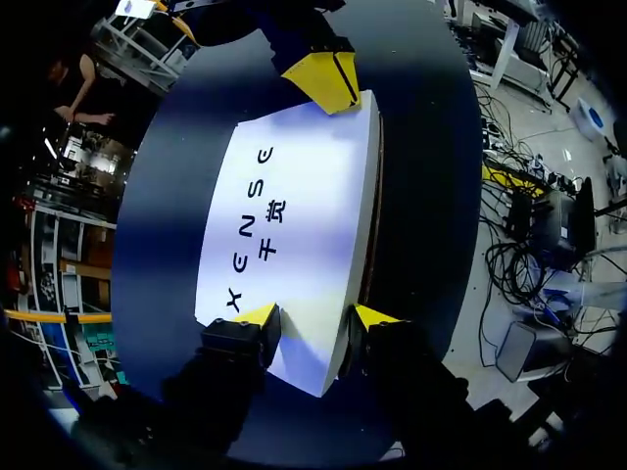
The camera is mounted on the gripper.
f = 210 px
**Estimate how far from the lens the box located at (295, 216) is.
1: 21 mm
2: 66 mm
3: 116 mm
4: 37 mm**
3

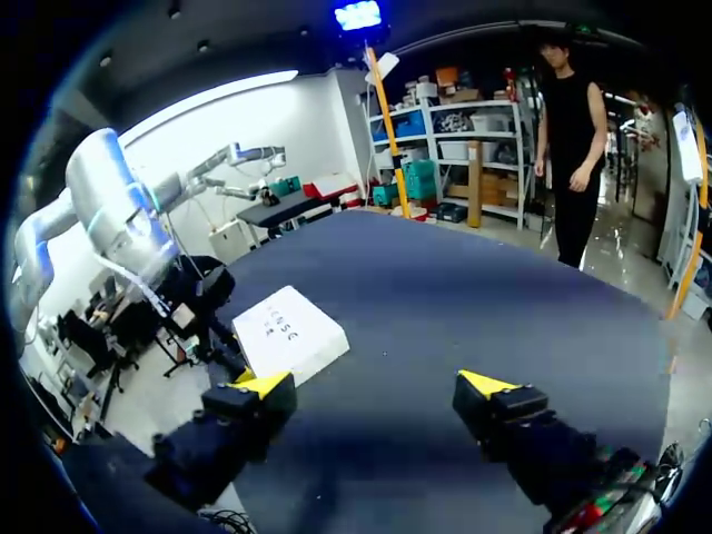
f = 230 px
**Estimate how far from the lens the surface at (505, 373) is.
1: 518 mm
2: 2178 mm
3: 1062 mm
4: 253 mm**
4

